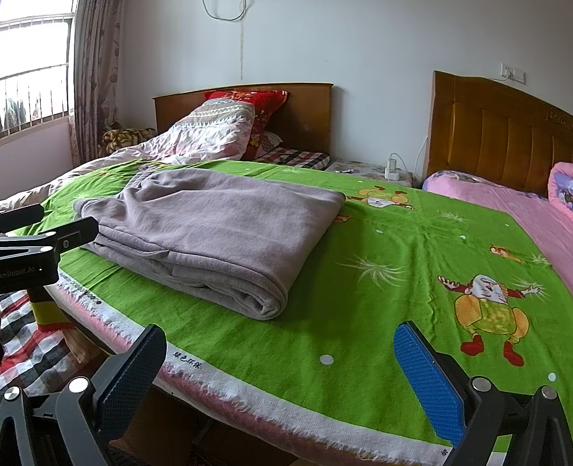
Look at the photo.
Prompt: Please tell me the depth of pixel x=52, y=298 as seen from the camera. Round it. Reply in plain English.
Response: It's roughly 24 cm from the lens.

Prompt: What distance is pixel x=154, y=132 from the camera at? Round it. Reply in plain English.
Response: 215 cm or so.

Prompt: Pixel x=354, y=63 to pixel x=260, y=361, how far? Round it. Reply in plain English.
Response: Best guess: 176 cm.

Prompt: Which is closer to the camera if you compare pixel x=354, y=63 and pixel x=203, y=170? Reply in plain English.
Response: Pixel x=203, y=170, I think.

